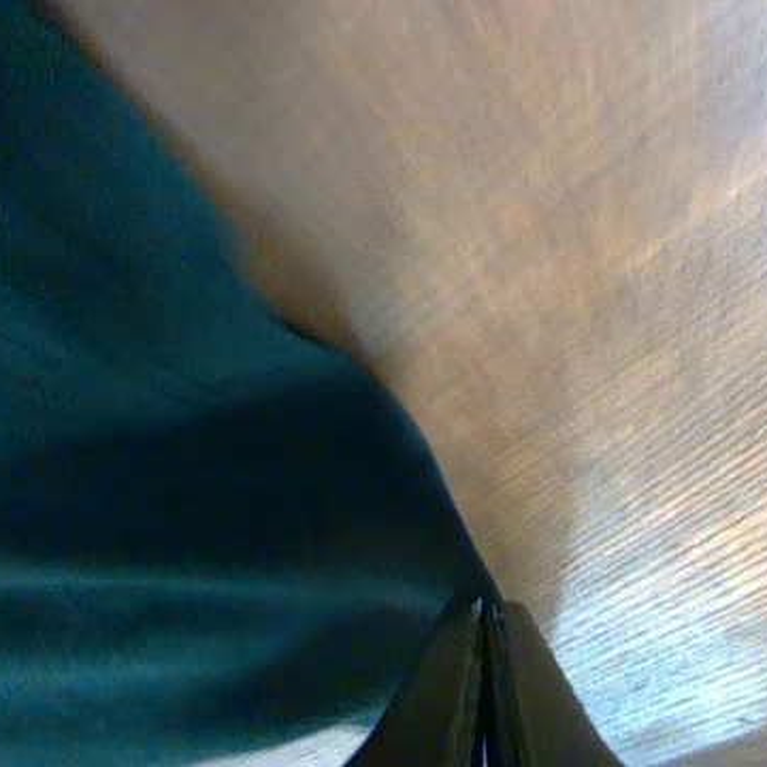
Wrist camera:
With respect to the gripper, is the dark blue garment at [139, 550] located on the left or on the right?
left
Along the tool's pointing axis, how far past the tip is the dark blue garment, in millimeters? Leave out the unit.
28
